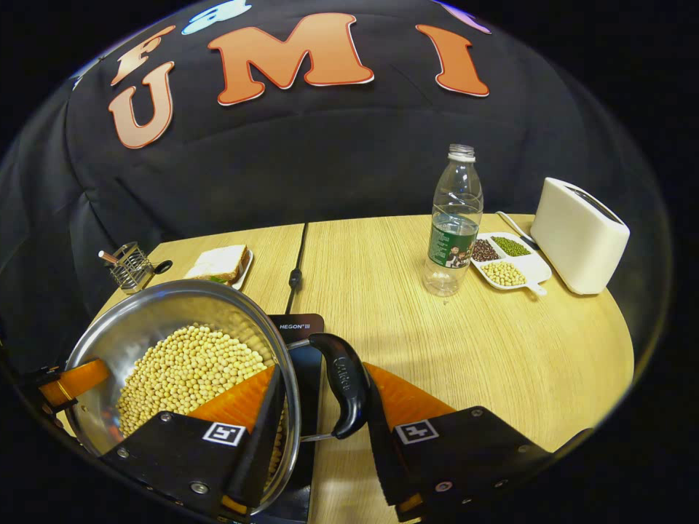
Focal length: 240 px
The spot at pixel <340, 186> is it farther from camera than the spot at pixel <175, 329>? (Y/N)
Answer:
Y
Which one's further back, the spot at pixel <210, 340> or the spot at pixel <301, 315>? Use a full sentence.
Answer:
For the spot at pixel <210, 340> versus the spot at pixel <301, 315>, the deeper object is the spot at pixel <301, 315>.
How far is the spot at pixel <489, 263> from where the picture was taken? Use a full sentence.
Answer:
Looking through the camera, the spot at pixel <489, 263> is about 34.7 centimetres away.
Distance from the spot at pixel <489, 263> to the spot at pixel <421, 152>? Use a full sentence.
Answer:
The spot at pixel <421, 152> and the spot at pixel <489, 263> sit about 36.8 centimetres from each other.
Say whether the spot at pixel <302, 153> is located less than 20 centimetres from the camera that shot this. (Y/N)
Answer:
N
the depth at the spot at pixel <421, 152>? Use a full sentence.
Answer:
The spot at pixel <421, 152> has a depth from the camera of 52.2 centimetres.
